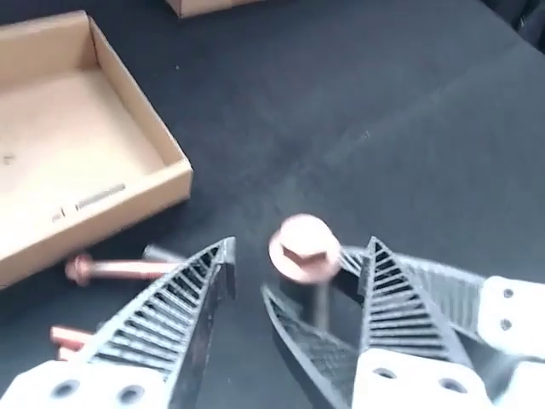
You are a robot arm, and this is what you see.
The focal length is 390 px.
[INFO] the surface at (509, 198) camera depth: 348 millimeters
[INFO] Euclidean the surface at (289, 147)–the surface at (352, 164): 56 millimeters
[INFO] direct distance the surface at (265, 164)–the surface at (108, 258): 125 millimeters
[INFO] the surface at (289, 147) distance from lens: 304 millimeters
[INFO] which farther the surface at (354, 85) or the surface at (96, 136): the surface at (354, 85)
